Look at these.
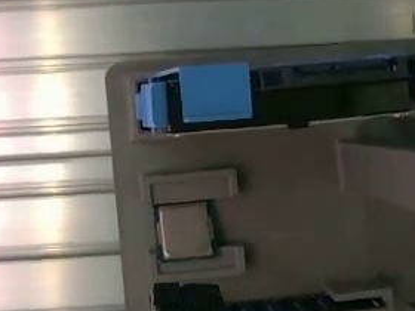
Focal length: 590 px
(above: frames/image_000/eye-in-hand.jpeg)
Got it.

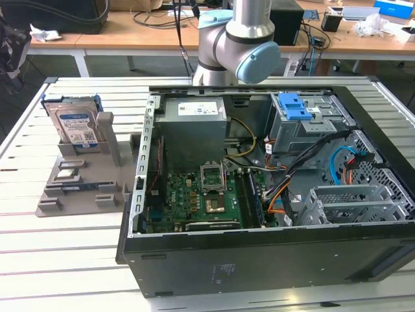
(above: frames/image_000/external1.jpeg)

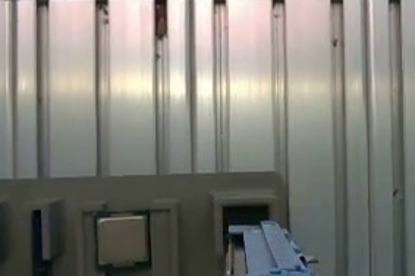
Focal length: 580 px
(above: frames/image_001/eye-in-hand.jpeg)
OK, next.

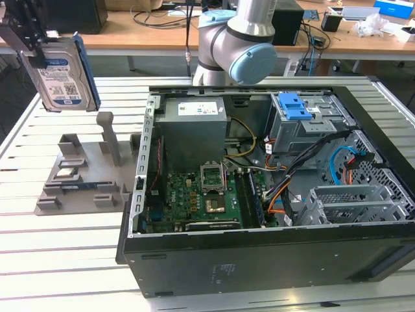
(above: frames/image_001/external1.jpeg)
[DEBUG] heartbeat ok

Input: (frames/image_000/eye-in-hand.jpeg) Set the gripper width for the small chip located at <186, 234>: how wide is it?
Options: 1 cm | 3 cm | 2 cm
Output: 3 cm
